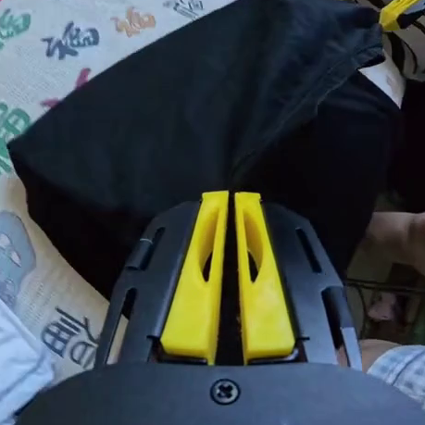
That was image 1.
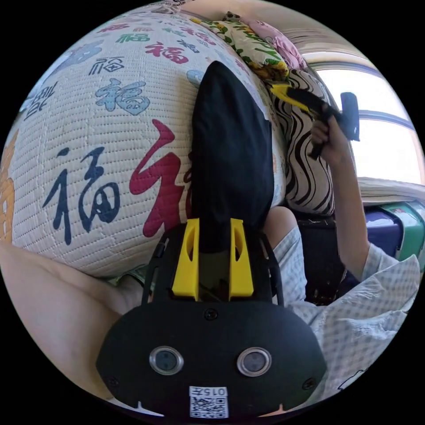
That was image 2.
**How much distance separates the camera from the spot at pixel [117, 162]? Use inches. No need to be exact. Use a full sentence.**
The range from the camera to the spot at pixel [117, 162] is 5 inches.

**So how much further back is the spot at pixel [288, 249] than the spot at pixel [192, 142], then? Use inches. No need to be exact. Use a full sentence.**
The range offset of the spot at pixel [288, 249] beyond the spot at pixel [192, 142] is 6 inches.

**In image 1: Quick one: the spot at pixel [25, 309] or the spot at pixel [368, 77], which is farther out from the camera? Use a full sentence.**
Depth comparison of the spot at pixel [368, 77] and the spot at pixel [25, 309]: the farther is the spot at pixel [368, 77].

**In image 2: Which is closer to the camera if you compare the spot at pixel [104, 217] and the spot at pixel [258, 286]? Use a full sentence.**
For the spot at pixel [104, 217] versus the spot at pixel [258, 286], closer to the camera is the spot at pixel [258, 286].

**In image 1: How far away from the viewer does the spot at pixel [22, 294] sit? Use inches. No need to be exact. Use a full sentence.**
The depth of the spot at pixel [22, 294] is 11 inches.

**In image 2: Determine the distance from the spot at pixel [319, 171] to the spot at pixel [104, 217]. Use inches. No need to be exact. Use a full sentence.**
The distance of the spot at pixel [319, 171] from the spot at pixel [104, 217] is about 32 inches.

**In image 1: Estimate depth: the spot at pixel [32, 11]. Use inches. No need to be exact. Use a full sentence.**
From the look of it, the spot at pixel [32, 11] is 12 inches from the camera.

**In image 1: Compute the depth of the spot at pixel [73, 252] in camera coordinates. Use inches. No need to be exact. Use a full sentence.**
The spot at pixel [73, 252] is at a depth of 11 inches.

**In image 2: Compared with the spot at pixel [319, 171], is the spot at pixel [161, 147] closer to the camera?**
yes

